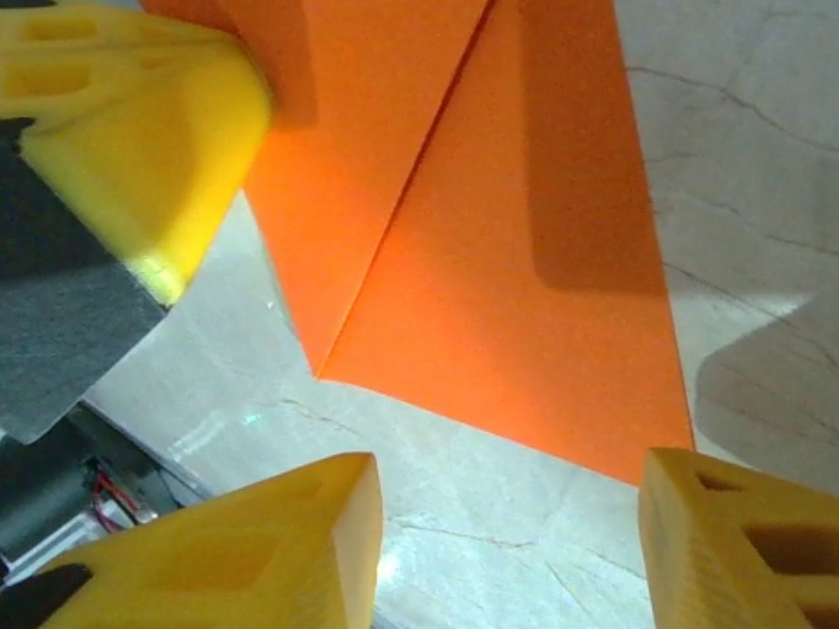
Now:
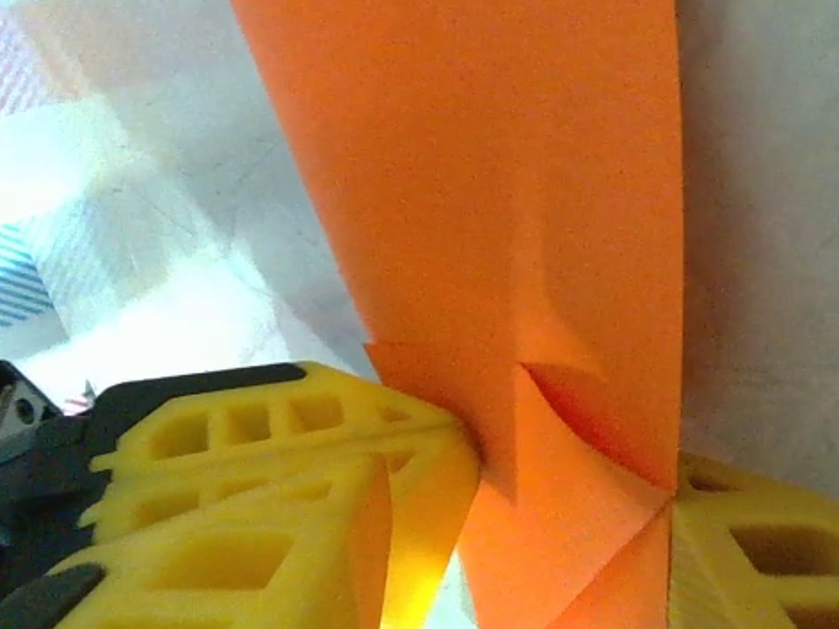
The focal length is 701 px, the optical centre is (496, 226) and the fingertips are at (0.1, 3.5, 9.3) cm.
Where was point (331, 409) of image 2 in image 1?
[82, 28]
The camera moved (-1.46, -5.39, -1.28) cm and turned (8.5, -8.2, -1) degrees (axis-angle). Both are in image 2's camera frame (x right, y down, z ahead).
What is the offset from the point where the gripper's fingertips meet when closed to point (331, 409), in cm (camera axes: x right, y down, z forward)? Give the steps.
Same point in image 1: (82, 28)
Lens distortion: small
Without the rotation = (82, 28) rotated by (-8.5, 8.2, 1) degrees = (219, 140)
Shift in y = 140 - 409 = -269 px
Pixels from centre = 140 - 226 = -86 px
Depth = (focal length * move down - pixels from centre * move ahead) / shift = (701 * (-5.39) - (-86) * (-1.28)) / (-269) = (-3778.39 - 110.08) / (-269) = -3888.47 / (-269) = 14.5 cm
Right of the camera = (x - centre x) * depth / focal length = (331 - 496) * 14.5 / 701 = -3.4 cm
Down from the camera = (y - centre y) * depth / focal length = (409 - 226) * 14.5 / 701 = 3.8 cm
From the fingertips = (right, down, depth) - fingertips = (-3.4, 3.8, 14.5) - (0.1, 3.5, 9.3) = (-3.5, 0.3, 5.2) cm
Between the fingers? no
